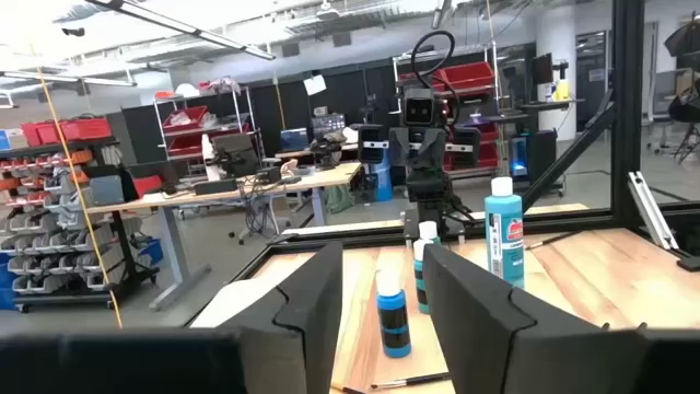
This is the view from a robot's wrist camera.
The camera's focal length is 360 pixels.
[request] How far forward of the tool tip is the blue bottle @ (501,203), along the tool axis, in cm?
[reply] About 32.0 cm, forward only.
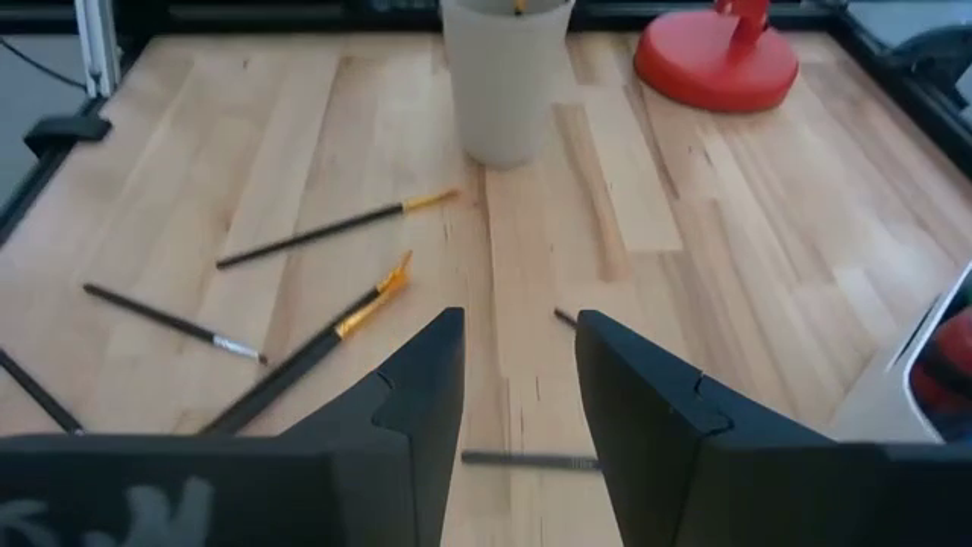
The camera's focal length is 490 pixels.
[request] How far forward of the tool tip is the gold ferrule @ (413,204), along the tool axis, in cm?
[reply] About 25.8 cm, forward only.
